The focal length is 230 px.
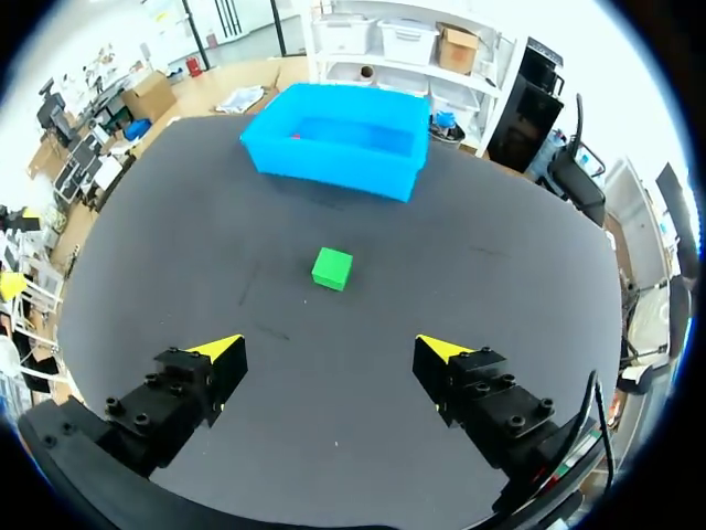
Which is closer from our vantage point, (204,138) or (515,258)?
(515,258)

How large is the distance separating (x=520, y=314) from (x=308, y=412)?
256 mm

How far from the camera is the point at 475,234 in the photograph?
25.5 centimetres

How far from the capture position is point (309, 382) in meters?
0.198

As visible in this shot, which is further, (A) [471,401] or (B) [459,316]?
(B) [459,316]

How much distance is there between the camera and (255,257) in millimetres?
255

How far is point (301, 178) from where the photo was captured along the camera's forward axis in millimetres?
300

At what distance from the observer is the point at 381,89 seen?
28.3cm

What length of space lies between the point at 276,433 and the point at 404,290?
197 mm

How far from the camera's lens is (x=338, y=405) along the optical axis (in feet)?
0.615

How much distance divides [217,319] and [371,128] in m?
0.353

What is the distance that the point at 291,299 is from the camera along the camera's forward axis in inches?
9.18

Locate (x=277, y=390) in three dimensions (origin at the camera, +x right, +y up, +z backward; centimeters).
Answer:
(-6.1, -12.8, -19.5)

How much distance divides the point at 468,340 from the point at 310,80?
5.137 ft

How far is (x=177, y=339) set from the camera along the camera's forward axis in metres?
0.217

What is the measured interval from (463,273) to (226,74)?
354.5cm

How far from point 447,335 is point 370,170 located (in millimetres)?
196

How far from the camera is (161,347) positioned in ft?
0.695

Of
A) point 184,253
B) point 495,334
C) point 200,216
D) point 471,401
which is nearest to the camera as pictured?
point 471,401

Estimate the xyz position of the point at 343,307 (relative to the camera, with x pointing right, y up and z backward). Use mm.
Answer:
(4, -49, -228)

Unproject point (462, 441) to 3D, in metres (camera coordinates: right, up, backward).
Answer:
(0.126, -0.188, -0.159)

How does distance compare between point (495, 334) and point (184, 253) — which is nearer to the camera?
point (495, 334)

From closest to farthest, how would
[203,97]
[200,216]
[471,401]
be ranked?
[471,401] → [200,216] → [203,97]
